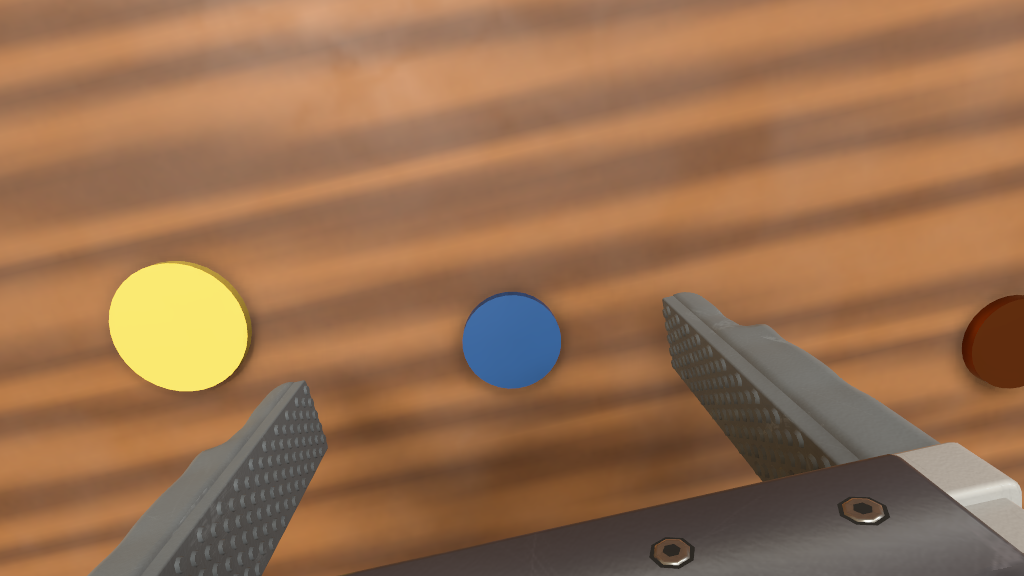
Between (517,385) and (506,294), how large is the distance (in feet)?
0.115

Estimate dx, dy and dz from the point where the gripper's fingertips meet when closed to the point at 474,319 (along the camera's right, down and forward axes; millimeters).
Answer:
(-7, -15, 30)

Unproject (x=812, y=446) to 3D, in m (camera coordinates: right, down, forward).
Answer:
(0.048, 0.026, 0.096)

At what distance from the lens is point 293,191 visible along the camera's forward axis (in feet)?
0.672

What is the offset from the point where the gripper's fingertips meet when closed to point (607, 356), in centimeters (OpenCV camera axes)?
(4.3, -0.1, 4.1)

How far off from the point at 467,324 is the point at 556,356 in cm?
3.5

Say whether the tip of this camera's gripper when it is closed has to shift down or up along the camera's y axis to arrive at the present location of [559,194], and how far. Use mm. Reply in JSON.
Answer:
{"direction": "up", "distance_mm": 59}

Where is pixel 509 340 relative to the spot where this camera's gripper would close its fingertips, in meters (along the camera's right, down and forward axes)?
(0.005, -0.007, 0.032)

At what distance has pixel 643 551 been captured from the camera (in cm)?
6.5

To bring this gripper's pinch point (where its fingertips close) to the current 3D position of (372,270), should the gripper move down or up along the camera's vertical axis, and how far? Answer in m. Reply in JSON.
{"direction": "up", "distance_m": 0.033}

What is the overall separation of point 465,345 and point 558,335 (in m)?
0.034

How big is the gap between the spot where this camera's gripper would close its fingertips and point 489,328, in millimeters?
33

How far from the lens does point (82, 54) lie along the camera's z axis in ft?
0.629

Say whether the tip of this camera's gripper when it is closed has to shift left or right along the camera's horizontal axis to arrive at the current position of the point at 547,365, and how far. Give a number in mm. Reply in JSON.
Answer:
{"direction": "right", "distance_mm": 19}

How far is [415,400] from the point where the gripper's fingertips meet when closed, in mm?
55

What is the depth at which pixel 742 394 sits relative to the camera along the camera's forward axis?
4.90 inches

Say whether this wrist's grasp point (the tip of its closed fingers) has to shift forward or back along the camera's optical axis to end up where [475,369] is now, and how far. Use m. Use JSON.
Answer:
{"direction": "forward", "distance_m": 0.035}

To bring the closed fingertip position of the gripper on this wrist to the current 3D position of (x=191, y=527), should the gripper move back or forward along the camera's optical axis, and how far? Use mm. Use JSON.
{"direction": "back", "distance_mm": 71}

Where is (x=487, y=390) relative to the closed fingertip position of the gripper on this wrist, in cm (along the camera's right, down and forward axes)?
(-0.3, 1.2, 4.2)

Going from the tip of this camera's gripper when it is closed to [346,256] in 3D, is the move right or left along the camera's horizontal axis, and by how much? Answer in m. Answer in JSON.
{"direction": "left", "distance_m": 0.053}
